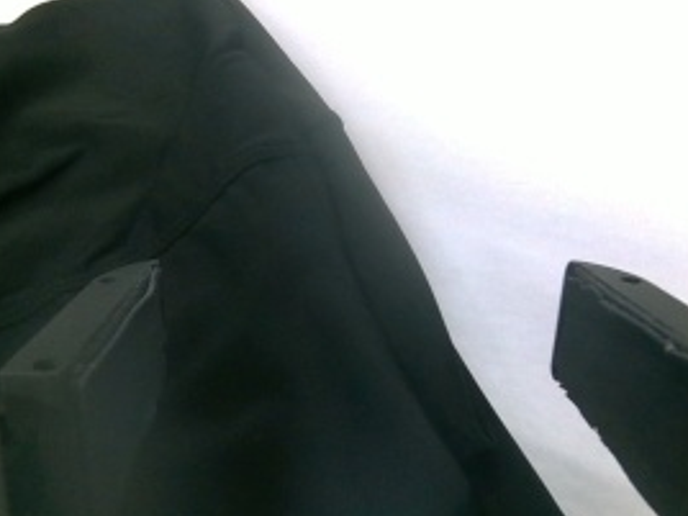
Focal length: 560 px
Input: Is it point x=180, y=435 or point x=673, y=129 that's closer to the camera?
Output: Point x=180, y=435
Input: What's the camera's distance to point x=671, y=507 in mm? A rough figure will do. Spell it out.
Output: Seventy-three millimetres
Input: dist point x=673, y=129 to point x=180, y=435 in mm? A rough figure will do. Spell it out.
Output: One hundred eighty-two millimetres
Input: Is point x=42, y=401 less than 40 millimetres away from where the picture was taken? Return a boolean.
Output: False
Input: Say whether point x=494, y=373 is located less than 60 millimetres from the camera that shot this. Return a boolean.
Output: False
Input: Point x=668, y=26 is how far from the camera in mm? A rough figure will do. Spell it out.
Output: Two hundred twenty-three millimetres
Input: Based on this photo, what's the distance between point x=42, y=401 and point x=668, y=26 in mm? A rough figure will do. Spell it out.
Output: Two hundred fifty millimetres
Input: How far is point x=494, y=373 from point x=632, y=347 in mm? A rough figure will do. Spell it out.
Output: Sixty-seven millimetres
